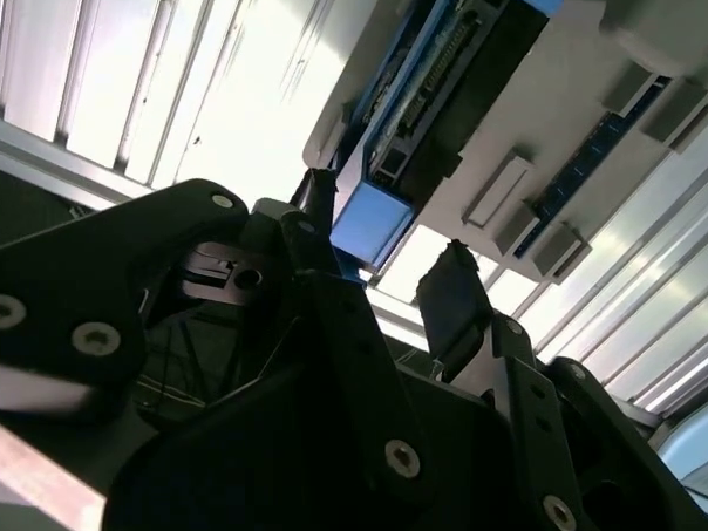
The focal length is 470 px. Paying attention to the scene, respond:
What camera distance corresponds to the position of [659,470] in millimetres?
91

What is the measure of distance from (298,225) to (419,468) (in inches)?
2.59

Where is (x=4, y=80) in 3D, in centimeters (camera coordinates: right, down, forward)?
(-21.9, -11.6, 28.7)

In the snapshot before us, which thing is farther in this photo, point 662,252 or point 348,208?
point 662,252

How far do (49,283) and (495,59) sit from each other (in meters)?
0.127

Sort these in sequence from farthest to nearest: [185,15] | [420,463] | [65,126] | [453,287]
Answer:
[65,126] > [185,15] > [453,287] > [420,463]

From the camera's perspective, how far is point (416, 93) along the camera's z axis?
144 mm

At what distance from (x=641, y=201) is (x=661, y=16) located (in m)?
0.222

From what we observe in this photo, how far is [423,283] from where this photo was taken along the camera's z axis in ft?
0.513

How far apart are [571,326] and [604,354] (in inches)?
1.87

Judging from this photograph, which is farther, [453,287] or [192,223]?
[453,287]

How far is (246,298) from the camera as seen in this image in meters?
0.104

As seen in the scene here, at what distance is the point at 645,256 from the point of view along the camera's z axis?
0.351 m

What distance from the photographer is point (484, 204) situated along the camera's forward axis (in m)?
0.312

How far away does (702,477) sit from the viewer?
17.41 inches

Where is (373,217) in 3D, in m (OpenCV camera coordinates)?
(0.007, -0.016, 0.160)

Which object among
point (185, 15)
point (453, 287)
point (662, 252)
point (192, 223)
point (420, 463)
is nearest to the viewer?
point (420, 463)

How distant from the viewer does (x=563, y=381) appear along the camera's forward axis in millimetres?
112

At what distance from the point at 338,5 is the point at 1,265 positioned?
254mm

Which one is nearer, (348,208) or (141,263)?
(141,263)

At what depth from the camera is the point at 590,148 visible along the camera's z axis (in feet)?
0.952

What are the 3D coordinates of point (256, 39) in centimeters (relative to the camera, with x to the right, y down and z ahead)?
(-5.8, -13.5, 27.5)
